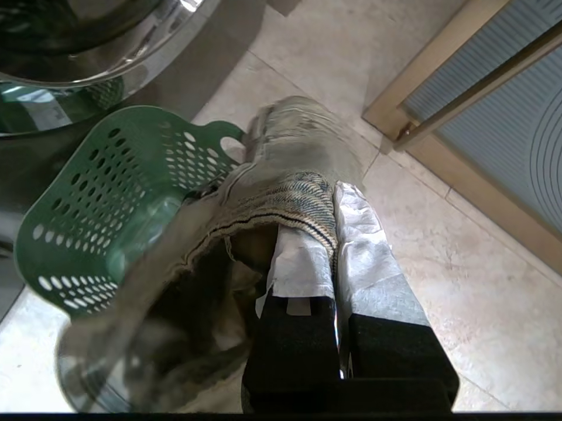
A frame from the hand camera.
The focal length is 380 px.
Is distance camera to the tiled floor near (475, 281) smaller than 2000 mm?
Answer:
yes
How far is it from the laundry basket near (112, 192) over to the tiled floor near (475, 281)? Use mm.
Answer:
842 mm
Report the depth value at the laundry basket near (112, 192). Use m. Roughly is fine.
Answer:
0.63 m
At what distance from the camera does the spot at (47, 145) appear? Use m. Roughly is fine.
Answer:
0.44 m
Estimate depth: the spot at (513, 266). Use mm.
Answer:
951 mm
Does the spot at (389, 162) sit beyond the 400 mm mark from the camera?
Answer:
yes
